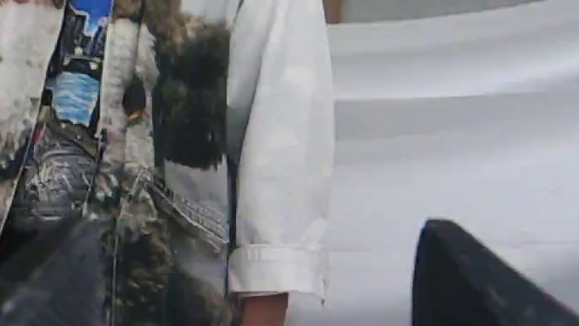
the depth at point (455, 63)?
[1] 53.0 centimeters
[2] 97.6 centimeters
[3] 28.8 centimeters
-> 2
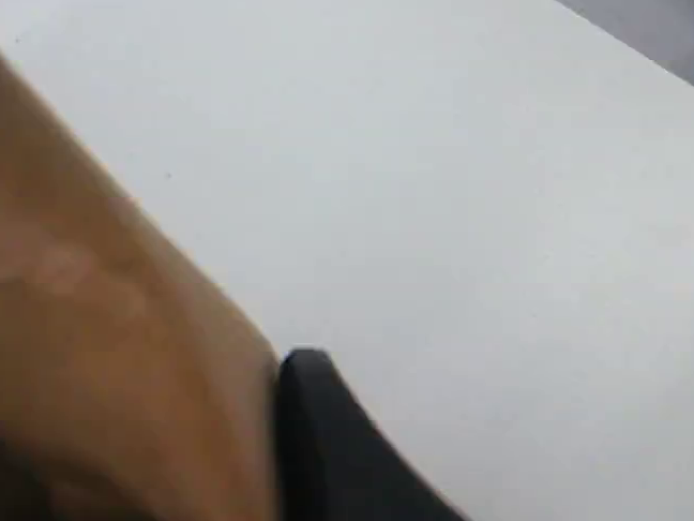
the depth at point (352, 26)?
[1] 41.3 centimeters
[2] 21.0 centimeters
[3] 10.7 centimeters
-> 1
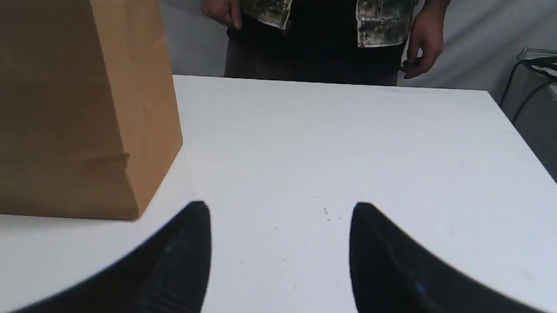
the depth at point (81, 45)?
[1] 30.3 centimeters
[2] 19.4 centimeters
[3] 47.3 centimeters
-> 1
